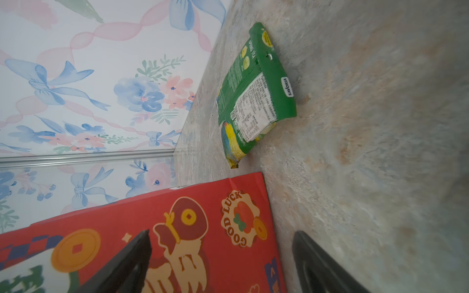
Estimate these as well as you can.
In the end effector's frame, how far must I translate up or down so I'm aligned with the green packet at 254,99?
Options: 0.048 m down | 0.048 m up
0.048 m up
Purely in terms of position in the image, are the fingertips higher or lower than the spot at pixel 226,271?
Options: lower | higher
higher
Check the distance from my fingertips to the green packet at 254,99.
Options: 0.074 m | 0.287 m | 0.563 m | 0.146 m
0.146 m
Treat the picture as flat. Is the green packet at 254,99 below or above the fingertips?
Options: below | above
above
